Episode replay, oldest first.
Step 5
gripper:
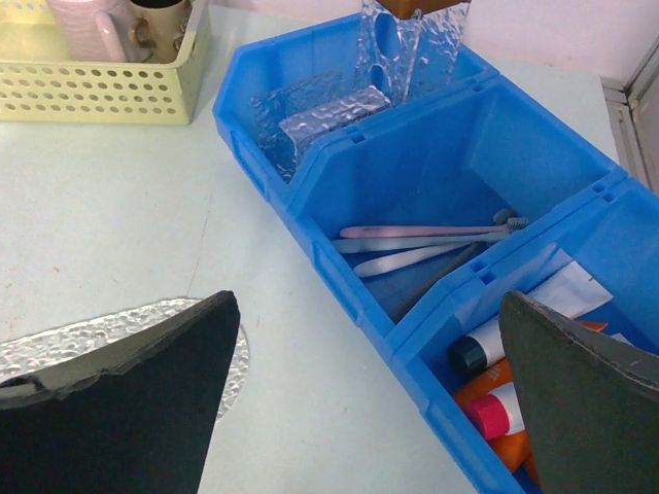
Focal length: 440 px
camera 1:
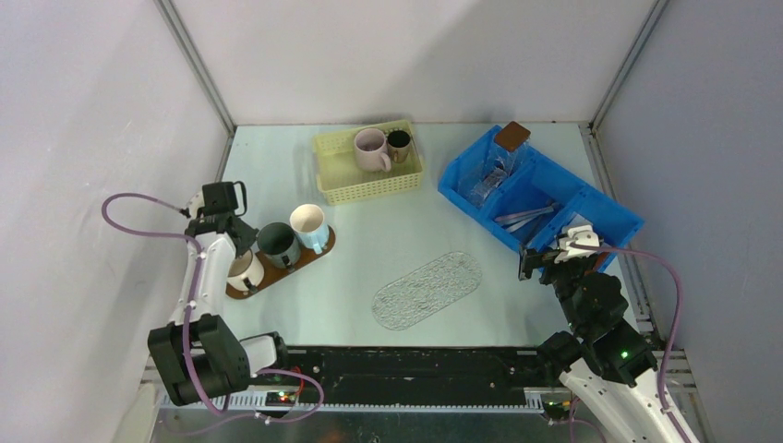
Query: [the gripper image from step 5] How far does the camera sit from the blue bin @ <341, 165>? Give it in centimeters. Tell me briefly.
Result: Somewhere near 35.8 cm.
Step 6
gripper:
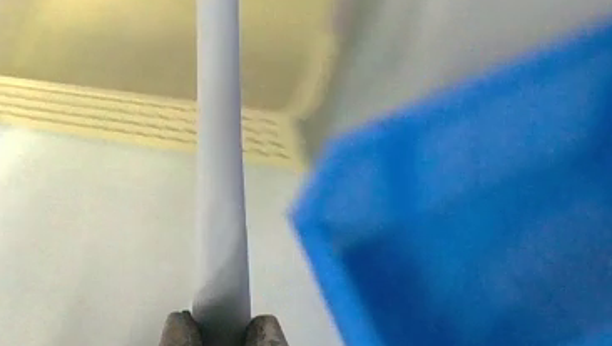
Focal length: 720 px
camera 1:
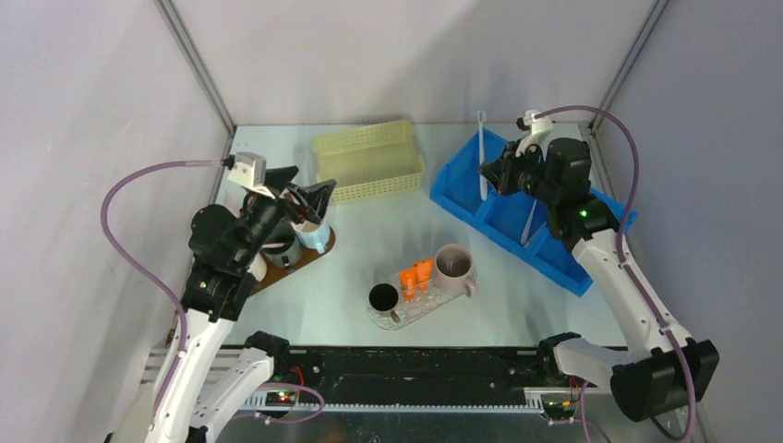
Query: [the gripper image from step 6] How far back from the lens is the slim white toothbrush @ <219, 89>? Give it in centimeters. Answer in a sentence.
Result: That's 12.4 cm.
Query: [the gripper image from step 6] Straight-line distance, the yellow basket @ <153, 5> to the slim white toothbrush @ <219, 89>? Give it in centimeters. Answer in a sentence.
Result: It's about 48.9 cm.
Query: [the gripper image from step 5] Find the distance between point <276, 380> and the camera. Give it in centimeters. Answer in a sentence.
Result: I'd say 36.0 cm.
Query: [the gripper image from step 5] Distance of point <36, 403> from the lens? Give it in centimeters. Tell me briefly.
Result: Estimated at 6.4 cm.
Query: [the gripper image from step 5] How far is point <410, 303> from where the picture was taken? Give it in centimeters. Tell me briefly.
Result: 38.7 cm.
